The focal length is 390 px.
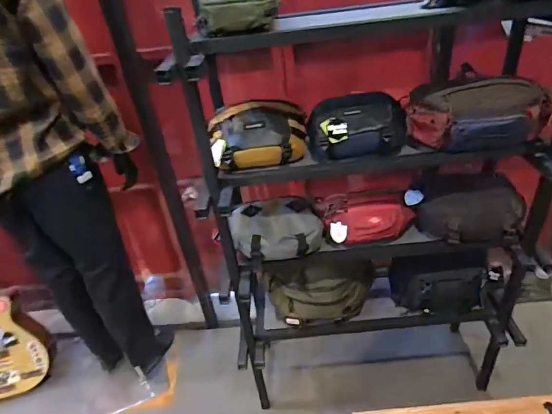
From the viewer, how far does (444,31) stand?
1169 millimetres

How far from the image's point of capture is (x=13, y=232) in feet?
3.840

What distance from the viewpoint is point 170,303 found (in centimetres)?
205.8

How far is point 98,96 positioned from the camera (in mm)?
1039

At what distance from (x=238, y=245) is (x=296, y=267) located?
0.243 m

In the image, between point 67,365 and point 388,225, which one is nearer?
point 388,225

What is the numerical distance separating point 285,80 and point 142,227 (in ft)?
3.194

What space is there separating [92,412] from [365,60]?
5.988ft

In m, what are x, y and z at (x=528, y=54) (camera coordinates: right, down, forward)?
(0.824, -0.498, 1.247)

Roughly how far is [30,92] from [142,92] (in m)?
0.378

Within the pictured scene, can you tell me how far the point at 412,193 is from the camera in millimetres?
1106

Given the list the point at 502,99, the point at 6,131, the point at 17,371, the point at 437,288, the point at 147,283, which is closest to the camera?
the point at 502,99

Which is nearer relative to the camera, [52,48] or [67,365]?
[52,48]

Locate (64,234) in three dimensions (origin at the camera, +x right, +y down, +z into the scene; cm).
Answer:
(-63.2, 8.2, 117.9)

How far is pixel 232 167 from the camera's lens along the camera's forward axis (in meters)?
0.949

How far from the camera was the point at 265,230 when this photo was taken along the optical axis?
104.5cm

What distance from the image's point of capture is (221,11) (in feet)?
2.487

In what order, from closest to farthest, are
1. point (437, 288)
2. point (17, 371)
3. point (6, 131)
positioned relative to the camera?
point (6, 131)
point (437, 288)
point (17, 371)

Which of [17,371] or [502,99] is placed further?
[17,371]

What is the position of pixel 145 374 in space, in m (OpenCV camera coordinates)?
(-0.525, 0.677, 1.587)

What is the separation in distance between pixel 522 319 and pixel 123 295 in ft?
5.603

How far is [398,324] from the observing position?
1391 millimetres

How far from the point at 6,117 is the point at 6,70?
0.136 meters
